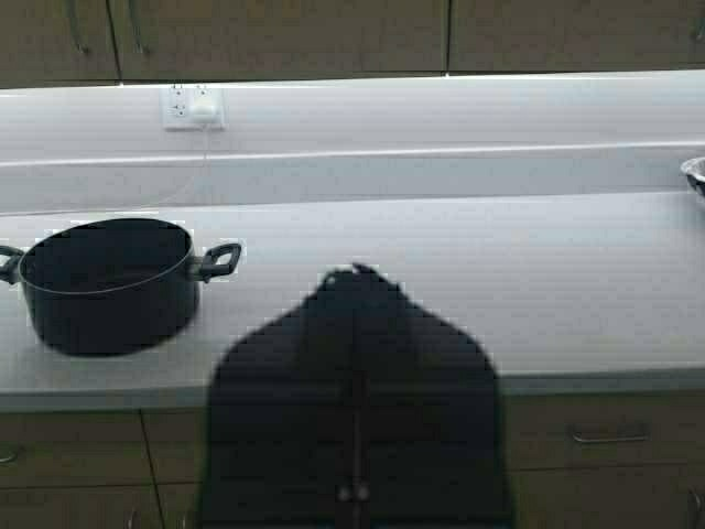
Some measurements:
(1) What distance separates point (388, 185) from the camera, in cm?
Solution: 121.7 centimetres
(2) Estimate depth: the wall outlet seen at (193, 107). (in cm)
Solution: 116.7 centimetres
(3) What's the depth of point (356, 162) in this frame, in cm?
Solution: 120.0 centimetres
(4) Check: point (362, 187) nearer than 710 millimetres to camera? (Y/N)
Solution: N
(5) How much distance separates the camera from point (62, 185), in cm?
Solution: 122.7 centimetres
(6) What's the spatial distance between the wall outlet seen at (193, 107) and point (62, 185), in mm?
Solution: 281 millimetres
